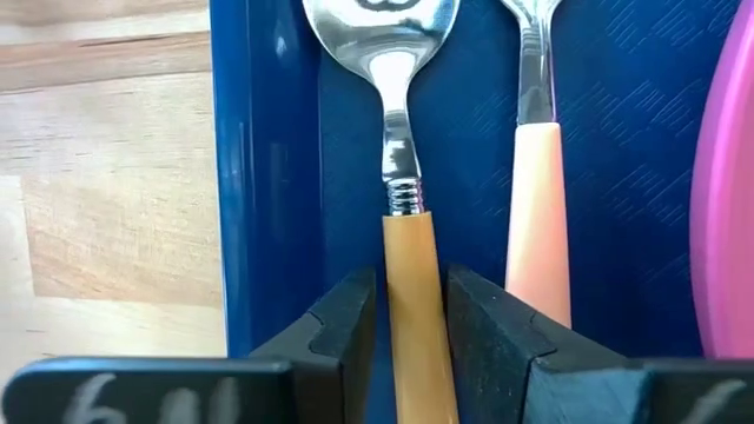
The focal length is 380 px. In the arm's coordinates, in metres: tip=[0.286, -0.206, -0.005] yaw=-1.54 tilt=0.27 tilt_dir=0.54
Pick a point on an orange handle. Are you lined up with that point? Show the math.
Orange handle: at (411, 307)
Going straight down, the gripper lands at: (415, 281)
Offset right in the image ≈ 0.000 m
Offset up in the image ≈ -0.002 m
Image right, in the arm's axes = (cos(yaw), sin(yaw)) = (cos(-1.54), sin(-1.54)) = (0.031, -1.000)
Image up, in the arm's axes = (-sin(yaw), cos(yaw)) = (1.000, 0.031)
Move = offset right · image right + offset up · image up = 0.000 · (0.031, -1.000) + (-0.002) · (1.000, 0.031) = (-0.002, 0.000) m
New position = tip + move = (0.286, -0.206) + (-0.002, 0.000) = (0.284, -0.206) m
Length of the move = √((-0.002)² + 0.000²) = 0.002 m
Lined up (within 0.02 m)? 0.002 < 0.02, so yes
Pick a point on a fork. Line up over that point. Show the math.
Fork: at (536, 177)
Going straight down, the gripper lands at: (415, 281)
Offset right in the image ≈ 0.030 m
Offset up in the image ≈ 0.030 m
Image right, in the arm's axes = (cos(yaw), sin(yaw)) = (cos(-1.54), sin(-1.54)) = (0.031, -1.000)
Image up, in the arm's axes = (-sin(yaw), cos(yaw)) = (1.000, 0.031)
Move = offset right · image right + offset up · image up = 0.030 · (0.031, -1.000) + 0.030 · (1.000, 0.031) = (0.031, -0.029) m
New position = tip + move = (0.286, -0.206) + (0.031, -0.029) = (0.317, -0.235) m
Length of the move = √(0.031² + (-0.029)²) = 0.042 m
Already lined up (within 0.02 m)? 0.042 ≥ 0.02, so no
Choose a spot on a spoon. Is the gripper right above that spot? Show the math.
Spoon: at (395, 140)
Going straight down, the gripper lands at: (415, 281)
Offset right in the image ≈ -0.005 m
Offset up in the image ≈ 0.040 m
Image right, in the arm's axes = (cos(yaw), sin(yaw)) = (cos(-1.54), sin(-1.54)) = (0.031, -1.000)
Image up, in the arm's axes = (-sin(yaw), cos(yaw)) = (1.000, 0.031)
Move = offset right · image right + offset up · image up = -0.005 · (0.031, -1.000) + 0.040 · (1.000, 0.031) = (0.040, 0.006) m
New position = tip + move = (0.286, -0.206) + (0.040, 0.006) = (0.326, -0.200) m
Length of the move = √(0.040² + 0.006²) = 0.040 m
Lined up (within 0.02 m)? 0.040 ≥ 0.02, so no
